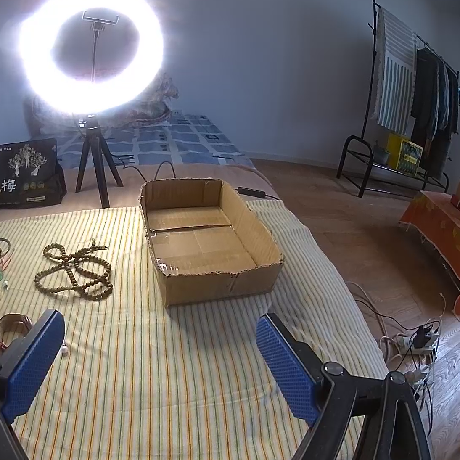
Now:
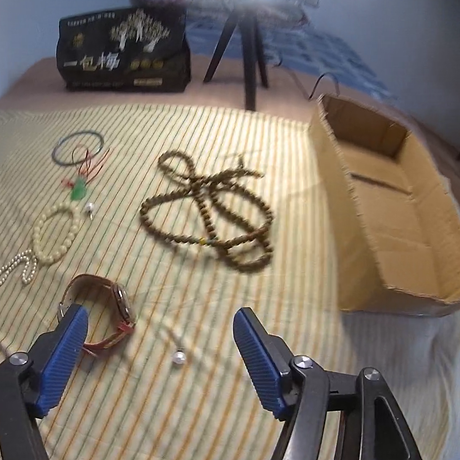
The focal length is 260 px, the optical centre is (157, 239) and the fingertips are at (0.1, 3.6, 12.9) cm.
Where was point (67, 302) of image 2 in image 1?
[0, 334]
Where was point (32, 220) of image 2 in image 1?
out of view
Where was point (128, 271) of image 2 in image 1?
[31, 312]
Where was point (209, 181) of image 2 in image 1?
[73, 257]
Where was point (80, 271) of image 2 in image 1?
[4, 318]
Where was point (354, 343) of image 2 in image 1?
[180, 324]
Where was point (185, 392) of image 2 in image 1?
[71, 368]
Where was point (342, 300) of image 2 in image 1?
[164, 302]
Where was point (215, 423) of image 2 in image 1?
[93, 383]
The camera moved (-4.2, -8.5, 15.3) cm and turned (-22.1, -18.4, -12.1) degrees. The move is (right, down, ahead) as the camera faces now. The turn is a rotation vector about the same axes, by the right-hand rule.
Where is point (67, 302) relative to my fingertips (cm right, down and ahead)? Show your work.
Match in image 1: (0, 334)
Lens distortion: too large to triangulate
Depth ≈ 19.1 cm
Right of the camera ≈ -7.1 cm
Down from the camera ≈ 5.0 cm
Offset = (right, down, depth) − fingertips = (-7.1, 5.0, 19.1) − (0.1, 3.6, 12.9) = (-7.2, 1.4, 6.2) cm
Between the fingers? no
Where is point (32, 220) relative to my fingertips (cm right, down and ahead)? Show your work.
Match in image 1: out of view, so can't triangulate
Depth ≈ 25.1 cm
Right of the camera ≈ -13.2 cm
Down from the camera ≈ -2.0 cm
Offset = (right, down, depth) − fingertips = (-13.2, -2.0, 25.1) − (0.1, 3.6, 12.9) = (-13.3, -5.6, 12.2) cm
Between the fingers? no
